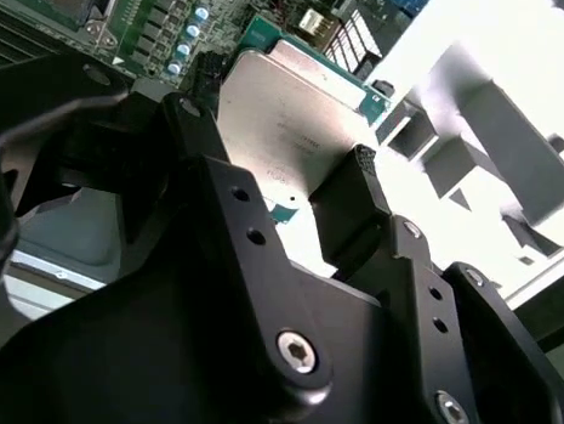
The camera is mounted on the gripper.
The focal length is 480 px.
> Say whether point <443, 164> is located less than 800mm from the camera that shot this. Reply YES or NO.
YES
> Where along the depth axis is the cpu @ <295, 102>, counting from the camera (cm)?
14.7cm
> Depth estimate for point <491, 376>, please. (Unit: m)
0.113m
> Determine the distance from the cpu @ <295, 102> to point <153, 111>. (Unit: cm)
4.7cm
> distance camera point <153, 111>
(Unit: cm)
11.8cm
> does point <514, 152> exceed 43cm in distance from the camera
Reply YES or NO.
NO
